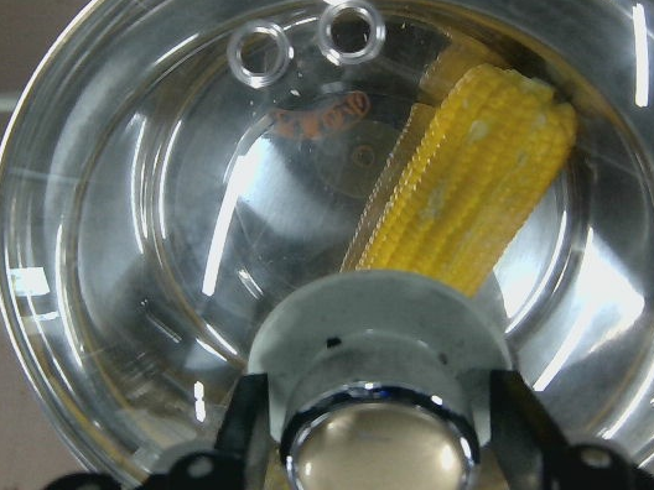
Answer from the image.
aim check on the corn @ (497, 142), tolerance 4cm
nope

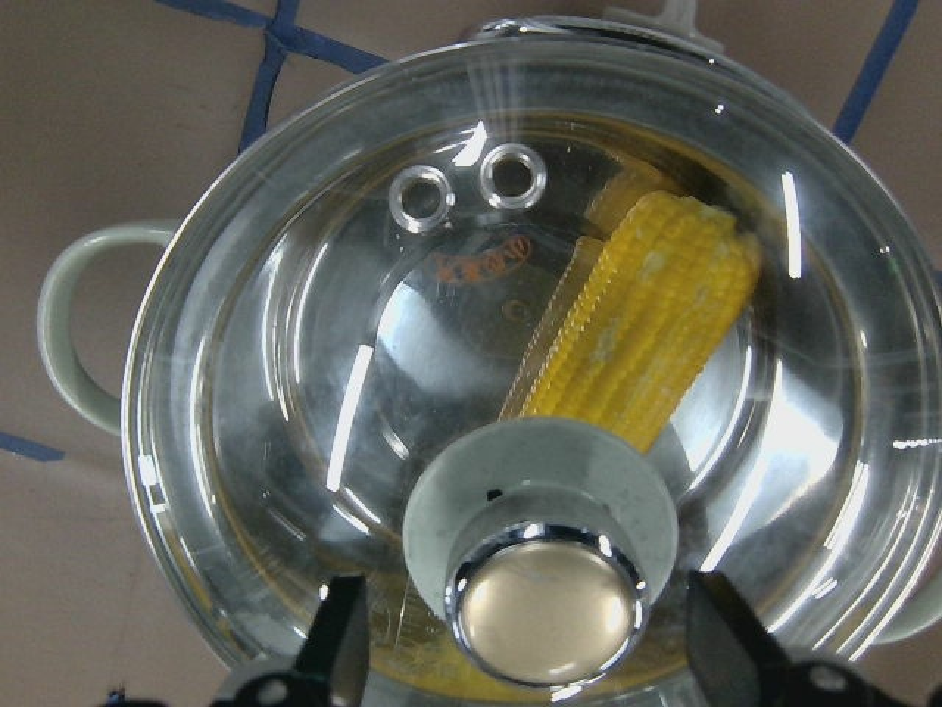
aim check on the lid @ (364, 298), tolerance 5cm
nope

